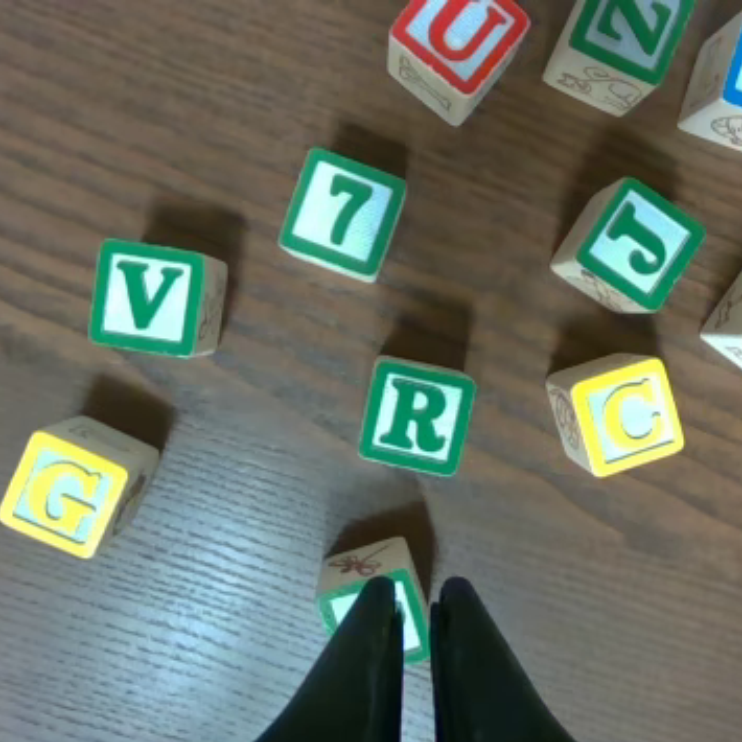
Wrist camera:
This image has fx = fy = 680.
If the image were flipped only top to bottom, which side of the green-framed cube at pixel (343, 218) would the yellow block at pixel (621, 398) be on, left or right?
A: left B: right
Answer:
B
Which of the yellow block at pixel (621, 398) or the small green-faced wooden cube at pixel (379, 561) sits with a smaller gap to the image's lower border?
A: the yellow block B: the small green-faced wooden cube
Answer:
B
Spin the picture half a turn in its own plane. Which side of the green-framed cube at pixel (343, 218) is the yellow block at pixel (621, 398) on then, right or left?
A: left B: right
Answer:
A
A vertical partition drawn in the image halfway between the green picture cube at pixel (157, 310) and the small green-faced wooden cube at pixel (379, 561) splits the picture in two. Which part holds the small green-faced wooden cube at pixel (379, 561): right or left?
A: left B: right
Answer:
B
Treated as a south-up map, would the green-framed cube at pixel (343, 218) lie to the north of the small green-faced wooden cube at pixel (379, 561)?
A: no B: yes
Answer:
A
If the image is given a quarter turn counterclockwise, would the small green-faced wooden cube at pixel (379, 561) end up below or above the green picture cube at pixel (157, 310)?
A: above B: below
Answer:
A
